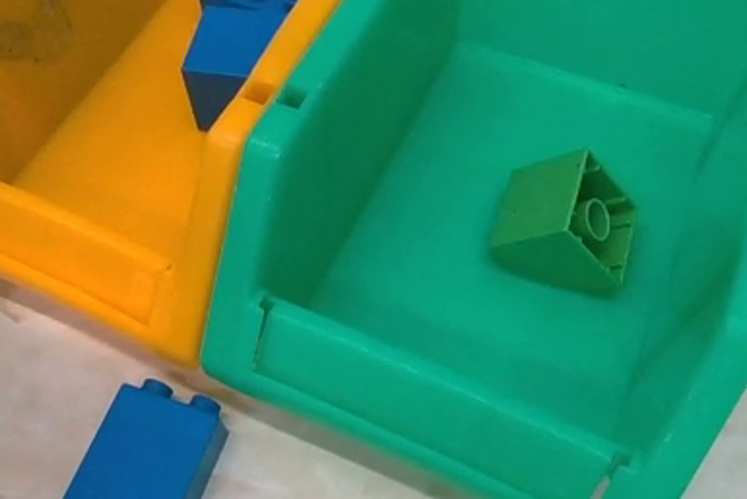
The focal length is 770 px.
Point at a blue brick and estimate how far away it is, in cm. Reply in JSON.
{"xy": [140, 478], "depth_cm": 20.8}
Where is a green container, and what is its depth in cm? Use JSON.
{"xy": [555, 6], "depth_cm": 26.4}
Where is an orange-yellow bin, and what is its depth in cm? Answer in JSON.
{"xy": [37, 152], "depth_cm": 28.0}
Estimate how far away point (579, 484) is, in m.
0.178
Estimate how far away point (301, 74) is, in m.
0.189
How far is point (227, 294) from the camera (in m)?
0.193
